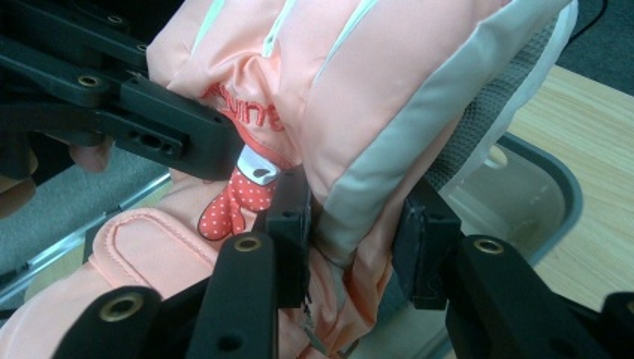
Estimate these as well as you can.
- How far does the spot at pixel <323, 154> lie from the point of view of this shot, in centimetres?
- About 8 cm.
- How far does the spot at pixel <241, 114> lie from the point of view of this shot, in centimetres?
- About 9 cm.
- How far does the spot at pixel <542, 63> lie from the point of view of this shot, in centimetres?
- About 9 cm.
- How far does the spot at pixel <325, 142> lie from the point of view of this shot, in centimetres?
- About 7 cm.
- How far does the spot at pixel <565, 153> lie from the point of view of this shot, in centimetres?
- About 30 cm.
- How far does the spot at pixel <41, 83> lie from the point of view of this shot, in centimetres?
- About 9 cm.
